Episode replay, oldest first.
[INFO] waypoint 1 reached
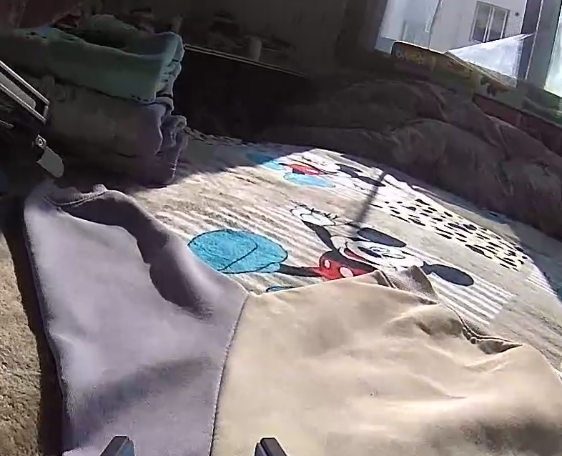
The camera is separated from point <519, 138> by one hundred sixty-one centimetres.
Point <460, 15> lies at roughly one hundred eighty-one centimetres from the camera.
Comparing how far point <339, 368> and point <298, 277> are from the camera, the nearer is point <339, 368>.
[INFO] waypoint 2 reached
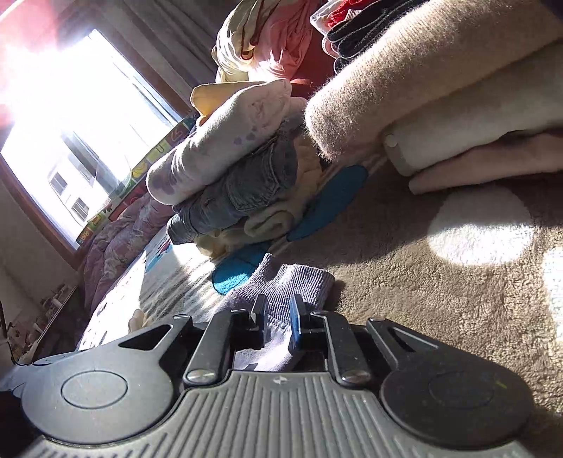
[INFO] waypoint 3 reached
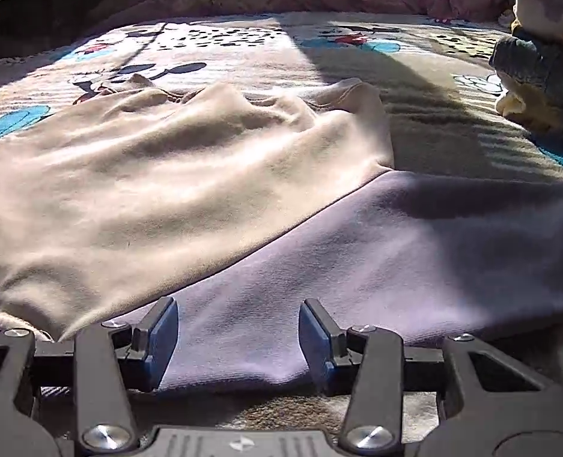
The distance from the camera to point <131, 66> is sixty-seven centimetres.
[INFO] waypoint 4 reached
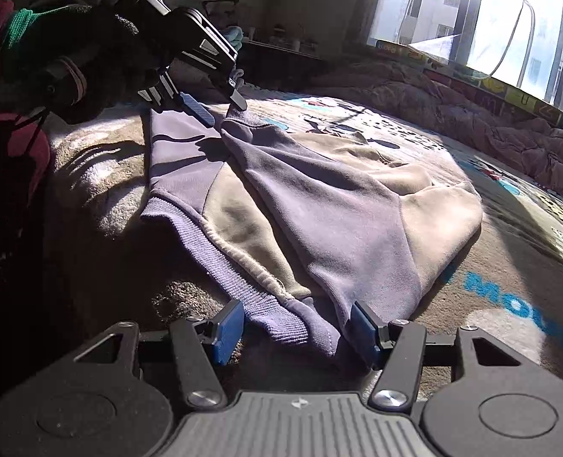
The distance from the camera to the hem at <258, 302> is seventeen centimetres.
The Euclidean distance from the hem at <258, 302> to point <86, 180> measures twenty centimetres.
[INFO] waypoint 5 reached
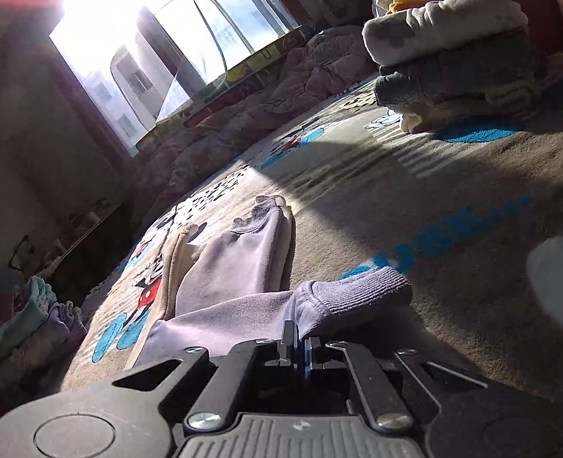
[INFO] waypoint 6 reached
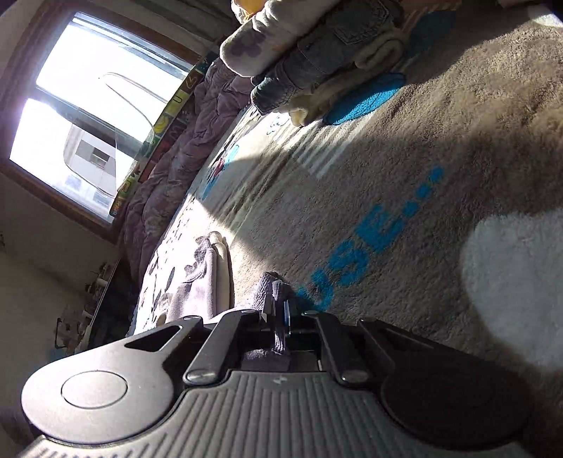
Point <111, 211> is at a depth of one hundred sixty-six centimetres.
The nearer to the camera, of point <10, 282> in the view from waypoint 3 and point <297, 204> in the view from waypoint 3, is point <10, 282> in the view from waypoint 3.
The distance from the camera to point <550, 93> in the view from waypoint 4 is one hundred twenty centimetres.
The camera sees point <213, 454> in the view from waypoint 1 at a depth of twenty centimetres.
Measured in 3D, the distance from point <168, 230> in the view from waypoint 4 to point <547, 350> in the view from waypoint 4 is twenty-eight centimetres.
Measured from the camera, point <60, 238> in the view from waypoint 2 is one hundred fifty-five centimetres away.
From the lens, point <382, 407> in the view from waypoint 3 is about seven centimetres away.
